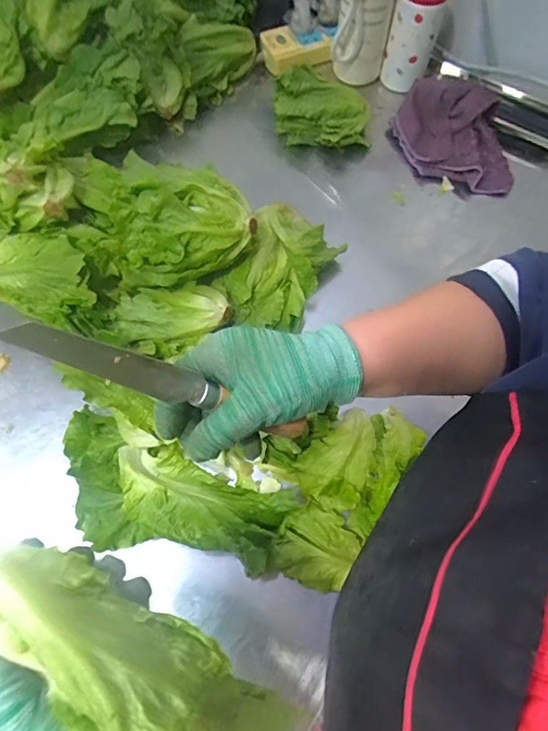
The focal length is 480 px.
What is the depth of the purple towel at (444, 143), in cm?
65.4
